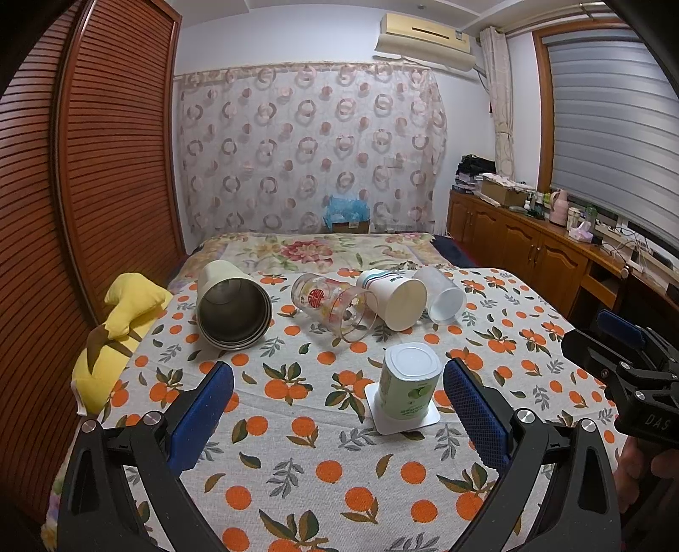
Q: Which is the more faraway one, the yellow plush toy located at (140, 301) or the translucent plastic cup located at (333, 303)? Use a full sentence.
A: For the yellow plush toy located at (140, 301) versus the translucent plastic cup located at (333, 303), the deeper object is the yellow plush toy.
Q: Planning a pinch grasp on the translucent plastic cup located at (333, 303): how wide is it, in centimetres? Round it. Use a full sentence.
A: To grasp the translucent plastic cup located at (333, 303), the gripper must open about 6 centimetres.
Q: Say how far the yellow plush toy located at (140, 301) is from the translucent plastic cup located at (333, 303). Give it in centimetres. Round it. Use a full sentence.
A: Between the yellow plush toy located at (140, 301) and the translucent plastic cup located at (333, 303), the distance is 48 centimetres.
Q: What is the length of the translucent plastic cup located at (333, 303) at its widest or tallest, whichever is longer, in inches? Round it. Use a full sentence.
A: End to end, the translucent plastic cup located at (333, 303) spans about 5 inches.
